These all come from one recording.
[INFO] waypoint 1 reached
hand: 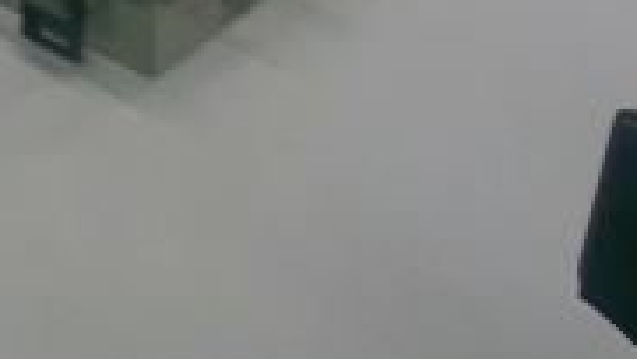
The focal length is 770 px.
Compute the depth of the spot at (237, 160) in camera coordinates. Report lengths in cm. It's roughly 23.5 cm from the lens.
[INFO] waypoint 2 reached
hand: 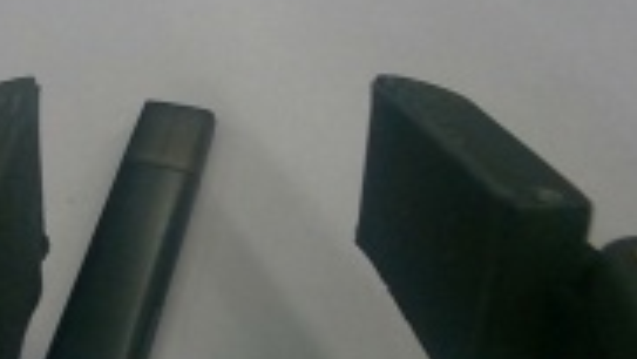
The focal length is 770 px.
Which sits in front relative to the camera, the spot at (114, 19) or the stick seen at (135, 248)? Going with the stick seen at (135, 248).
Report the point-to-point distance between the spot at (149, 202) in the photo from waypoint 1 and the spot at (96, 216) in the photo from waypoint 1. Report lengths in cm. About 1.6 cm apart.
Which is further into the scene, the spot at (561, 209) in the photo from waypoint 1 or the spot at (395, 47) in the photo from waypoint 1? It would be the spot at (395, 47) in the photo from waypoint 1.
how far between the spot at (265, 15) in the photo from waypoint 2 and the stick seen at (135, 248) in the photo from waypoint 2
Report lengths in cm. Just about 6.8 cm.
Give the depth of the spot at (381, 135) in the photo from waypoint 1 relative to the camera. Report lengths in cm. The camera is 25.1 cm from the spot at (381, 135) in the photo from waypoint 1.
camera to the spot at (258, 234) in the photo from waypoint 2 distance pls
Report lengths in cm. Roughly 15.6 cm from the viewpoint.
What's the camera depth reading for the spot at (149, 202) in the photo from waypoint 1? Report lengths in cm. Roughly 21.8 cm.
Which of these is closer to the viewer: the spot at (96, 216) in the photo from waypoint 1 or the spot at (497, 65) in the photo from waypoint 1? Going with the spot at (96, 216) in the photo from waypoint 1.
